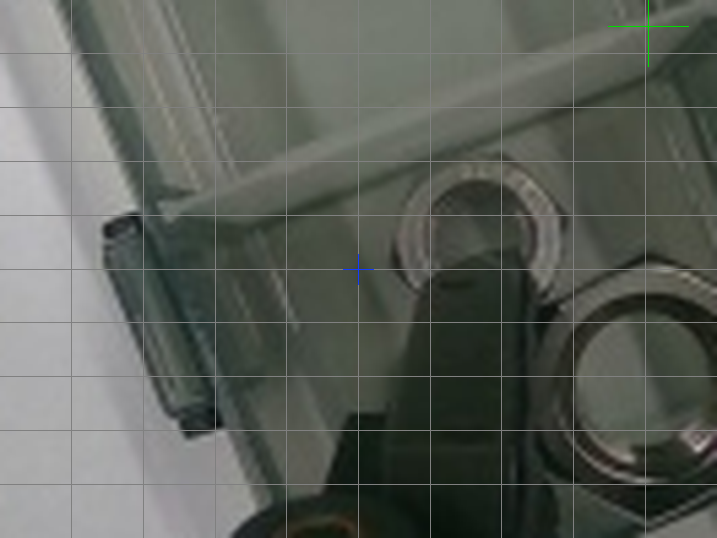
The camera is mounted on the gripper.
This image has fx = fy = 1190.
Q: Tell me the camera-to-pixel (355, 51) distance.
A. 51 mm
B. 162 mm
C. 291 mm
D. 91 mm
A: B. 162 mm
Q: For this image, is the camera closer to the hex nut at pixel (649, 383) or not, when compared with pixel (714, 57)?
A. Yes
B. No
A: B. No
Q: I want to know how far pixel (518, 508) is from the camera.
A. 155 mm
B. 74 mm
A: B. 74 mm
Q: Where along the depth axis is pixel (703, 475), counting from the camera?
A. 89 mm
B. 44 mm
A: A. 89 mm
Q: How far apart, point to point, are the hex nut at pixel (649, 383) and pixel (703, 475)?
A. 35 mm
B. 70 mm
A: B. 70 mm
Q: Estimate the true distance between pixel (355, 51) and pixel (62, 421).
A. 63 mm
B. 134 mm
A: A. 63 mm
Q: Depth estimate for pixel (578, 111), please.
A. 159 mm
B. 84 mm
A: A. 159 mm
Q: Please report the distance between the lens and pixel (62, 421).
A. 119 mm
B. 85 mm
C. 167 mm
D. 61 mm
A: C. 167 mm
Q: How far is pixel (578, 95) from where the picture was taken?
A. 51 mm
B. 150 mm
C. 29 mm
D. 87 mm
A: B. 150 mm
